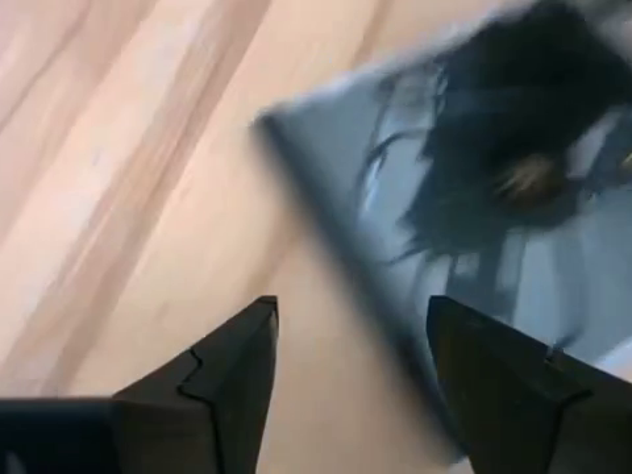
Q: From the viewpoint of this shot, is the point at (199, 331) under 2.1 inches away? Yes or no?
A: no
Q: How far off is the point at (25, 55) from whoever took this picture?
A: About 6.4 inches from the camera.
Q: How far away does the point at (15, 449) sit from the point where this was shot?
A: Depth: 1.4 inches.
Q: How far does the camera sit from the point at (504, 287)?
A: Depth: 5.4 inches.
Q: depth of the point at (104, 24)
A: The point at (104, 24) sits about 6.7 inches away.
Q: I'd like the distance from the camera to the point at (32, 145).
A: Close to 5.9 inches.
Q: Depth to the point at (402, 410), please.
A: Roughly 4.9 inches.
